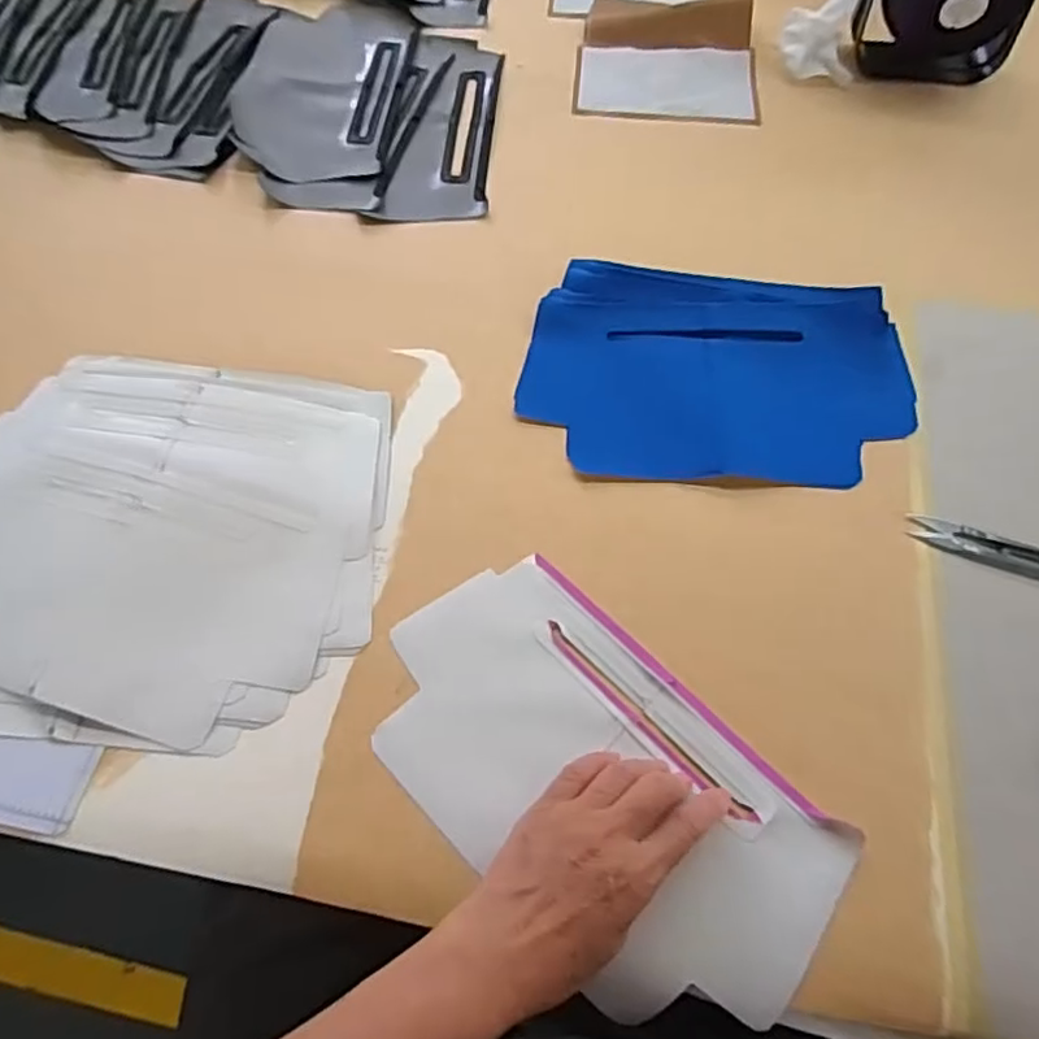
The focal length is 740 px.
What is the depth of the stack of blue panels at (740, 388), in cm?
59.5
